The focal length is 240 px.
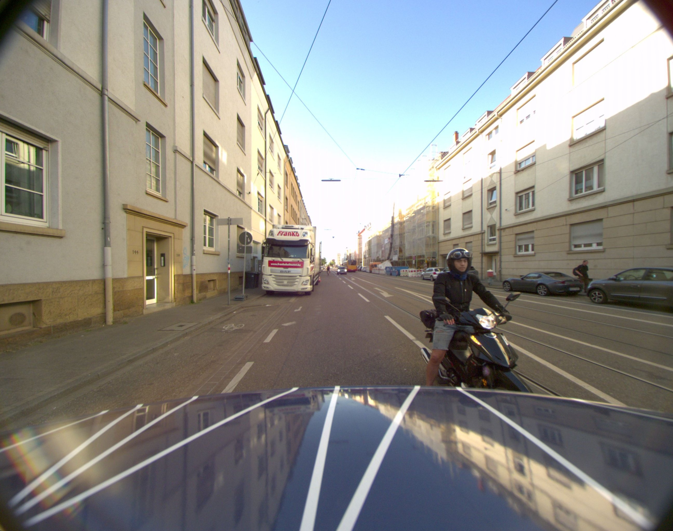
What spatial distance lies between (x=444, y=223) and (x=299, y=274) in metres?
24.6

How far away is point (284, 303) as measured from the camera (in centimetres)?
1044

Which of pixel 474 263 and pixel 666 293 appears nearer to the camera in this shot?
pixel 666 293

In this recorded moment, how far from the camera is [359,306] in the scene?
9538mm

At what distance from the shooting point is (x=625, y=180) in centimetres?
1169

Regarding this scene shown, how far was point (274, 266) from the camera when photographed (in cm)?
1142

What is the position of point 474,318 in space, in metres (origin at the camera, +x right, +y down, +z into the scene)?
(1.47, 0.54, 2.53)

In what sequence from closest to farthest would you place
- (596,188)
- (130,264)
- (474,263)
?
(130,264), (596,188), (474,263)

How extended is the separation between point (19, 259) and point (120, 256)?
6.56 ft

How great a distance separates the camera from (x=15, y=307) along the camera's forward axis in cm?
397

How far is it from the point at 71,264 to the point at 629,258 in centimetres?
2081

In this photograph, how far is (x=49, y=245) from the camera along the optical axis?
445 centimetres

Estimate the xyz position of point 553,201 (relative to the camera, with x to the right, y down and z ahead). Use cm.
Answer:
(1408, -437, 1546)

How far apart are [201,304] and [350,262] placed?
162ft

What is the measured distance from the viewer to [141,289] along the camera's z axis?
6.67 m

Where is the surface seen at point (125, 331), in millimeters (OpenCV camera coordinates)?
(-5045, 1496, 5613)

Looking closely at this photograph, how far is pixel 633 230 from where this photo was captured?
11.4 meters

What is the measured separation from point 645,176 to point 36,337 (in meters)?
21.5

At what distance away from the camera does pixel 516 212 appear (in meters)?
18.5

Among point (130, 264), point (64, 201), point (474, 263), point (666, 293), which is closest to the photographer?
point (64, 201)

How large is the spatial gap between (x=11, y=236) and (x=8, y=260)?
15.8 inches

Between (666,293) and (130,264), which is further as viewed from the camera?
(666,293)
